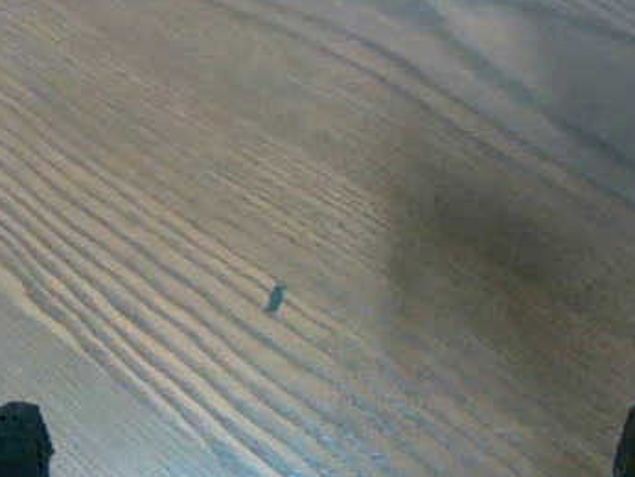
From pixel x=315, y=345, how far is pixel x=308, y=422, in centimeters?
I get 3.5 cm.
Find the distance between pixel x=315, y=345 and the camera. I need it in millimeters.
Its depth is about 281 mm.
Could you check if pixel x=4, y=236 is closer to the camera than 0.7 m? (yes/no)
yes
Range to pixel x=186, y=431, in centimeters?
It's about 27.5 cm away.
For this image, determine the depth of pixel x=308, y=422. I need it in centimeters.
27.1 cm or so.
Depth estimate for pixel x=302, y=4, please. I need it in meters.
The camera is 0.339 m from pixel x=302, y=4.
